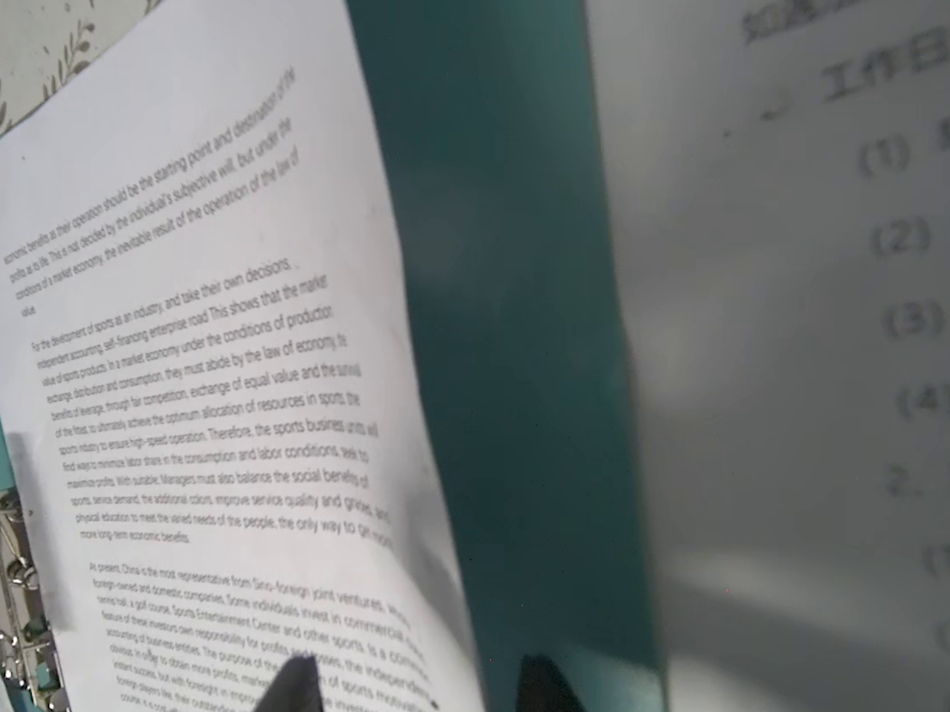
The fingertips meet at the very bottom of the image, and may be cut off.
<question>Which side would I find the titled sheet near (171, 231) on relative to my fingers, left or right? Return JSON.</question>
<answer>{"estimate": "left"}</answer>
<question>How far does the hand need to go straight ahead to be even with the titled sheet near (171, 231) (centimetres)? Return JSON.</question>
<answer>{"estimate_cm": 7.6}</answer>
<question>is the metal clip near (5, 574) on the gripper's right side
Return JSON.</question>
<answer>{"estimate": false}</answer>
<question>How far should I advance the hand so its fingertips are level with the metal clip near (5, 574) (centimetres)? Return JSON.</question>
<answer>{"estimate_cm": 8.6}</answer>
